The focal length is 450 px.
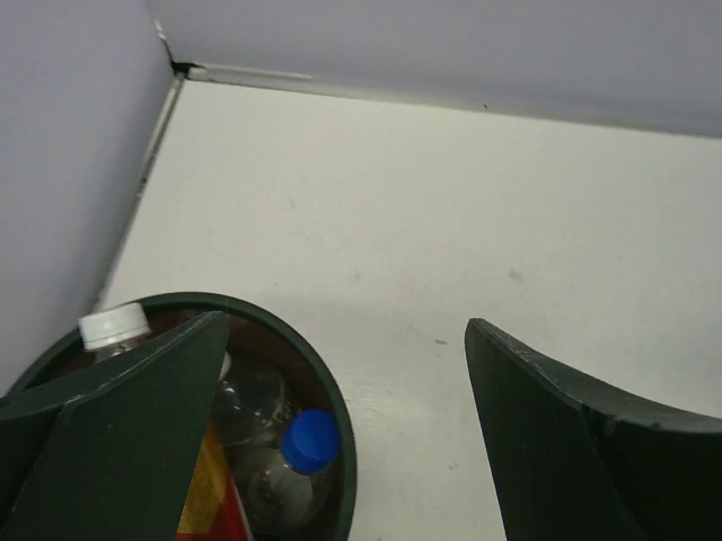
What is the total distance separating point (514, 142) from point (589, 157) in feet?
0.35

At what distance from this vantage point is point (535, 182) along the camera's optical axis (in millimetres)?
601

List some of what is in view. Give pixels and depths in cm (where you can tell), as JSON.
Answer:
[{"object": "white-capped bottle", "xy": [114, 327]}, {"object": "blue-capped bottle", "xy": [309, 442], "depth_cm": 23.6}, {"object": "red-and-yellow label", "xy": [207, 502]}]

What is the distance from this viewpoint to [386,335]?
507 millimetres

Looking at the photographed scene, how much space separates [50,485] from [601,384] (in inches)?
3.83

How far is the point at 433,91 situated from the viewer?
66.4cm

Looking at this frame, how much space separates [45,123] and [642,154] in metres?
0.75

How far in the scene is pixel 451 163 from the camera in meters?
0.61

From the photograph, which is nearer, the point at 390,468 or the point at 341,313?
the point at 390,468

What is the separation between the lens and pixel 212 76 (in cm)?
66.7

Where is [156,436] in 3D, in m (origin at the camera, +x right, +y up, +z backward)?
(-0.046, -0.037, -0.101)

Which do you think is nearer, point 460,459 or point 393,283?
point 460,459

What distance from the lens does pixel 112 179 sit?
0.57 metres

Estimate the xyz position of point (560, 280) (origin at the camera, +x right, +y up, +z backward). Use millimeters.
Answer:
(247, -6, -542)

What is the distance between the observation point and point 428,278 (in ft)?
1.76

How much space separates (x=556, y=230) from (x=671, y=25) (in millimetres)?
276

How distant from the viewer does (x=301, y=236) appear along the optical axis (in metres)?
0.55

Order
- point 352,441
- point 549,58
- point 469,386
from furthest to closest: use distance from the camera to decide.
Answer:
point 549,58, point 469,386, point 352,441
